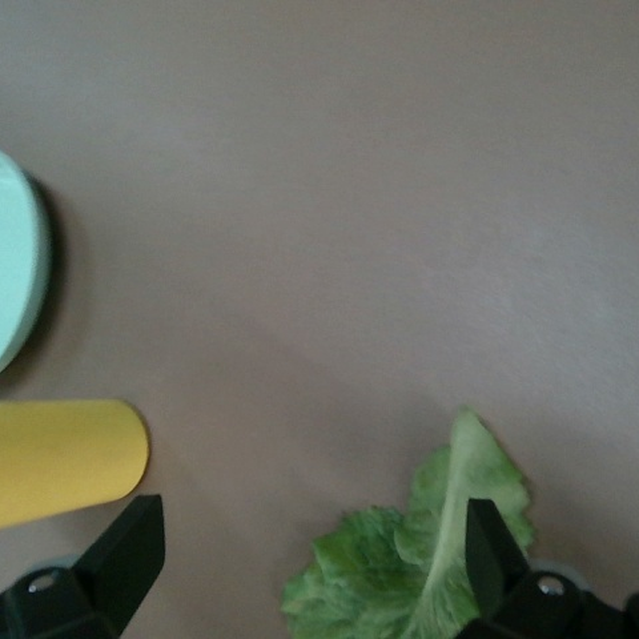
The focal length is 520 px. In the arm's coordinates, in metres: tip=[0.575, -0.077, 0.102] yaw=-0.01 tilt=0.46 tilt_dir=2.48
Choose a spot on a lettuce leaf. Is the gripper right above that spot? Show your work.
Lettuce leaf: pixel (385, 578)
Spot straight below the gripper: (408, 469)
Offset right in the image ≈ -0.010 m
Offset up in the image ≈ -0.051 m
Image right, in the arm's axes = (cos(yaw), sin(yaw)) = (cos(-0.01), sin(-0.01)) = (1.000, -0.010)
Image up, in the arm's axes = (-sin(yaw), cos(yaw)) = (0.010, 1.000)
Move = offset right × image right + offset up × image up = -0.010 × (1.000, -0.010) + (-0.051) × (0.010, 1.000) = (-0.011, -0.051) m
Target = tip + move = (0.575, -0.077) + (-0.011, -0.051) = (0.564, -0.128) m
Length of the move = √((-0.011)² + (-0.051)²) = 0.052 m
Lined up (within 0.02 m)? 0.052 ≥ 0.02, so no
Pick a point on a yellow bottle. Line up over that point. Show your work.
Yellow bottle: pixel (7, 462)
Spot straight below the gripper: (408, 469)
Offset right in the image ≈ -0.168 m
Offset up in the image ≈ 0.008 m
Image right, in the arm's axes = (cos(yaw), sin(yaw)) = (cos(-0.01), sin(-0.01)) = (1.000, -0.010)
Image up, in the arm's axes = (-sin(yaw), cos(yaw)) = (0.010, 1.000)
Move = offset right × image right + offset up × image up = -0.168 × (1.000, -0.010) + 0.008 × (0.010, 1.000) = (-0.168, 0.010) m
Target = tip + move = (0.575, -0.077) + (-0.168, 0.010) = (0.407, -0.067) m
Length of the move = √((-0.168)² + 0.010²) = 0.168 m
Lined up already (within 0.02 m)? 0.168 ≥ 0.02, so no
